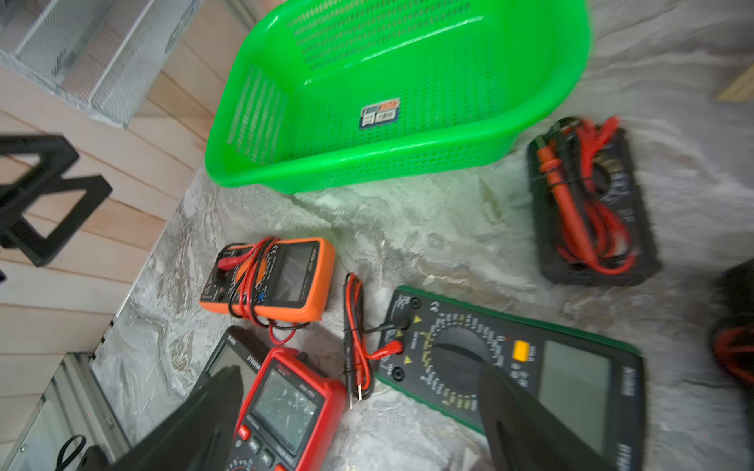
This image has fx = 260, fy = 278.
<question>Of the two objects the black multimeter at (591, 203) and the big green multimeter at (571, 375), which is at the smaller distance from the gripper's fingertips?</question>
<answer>the big green multimeter</answer>
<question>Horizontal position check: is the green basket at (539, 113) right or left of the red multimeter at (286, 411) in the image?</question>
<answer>right</answer>
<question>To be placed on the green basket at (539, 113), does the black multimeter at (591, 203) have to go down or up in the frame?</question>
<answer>up</answer>
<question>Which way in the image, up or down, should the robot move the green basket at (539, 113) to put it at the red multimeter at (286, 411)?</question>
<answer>down</answer>
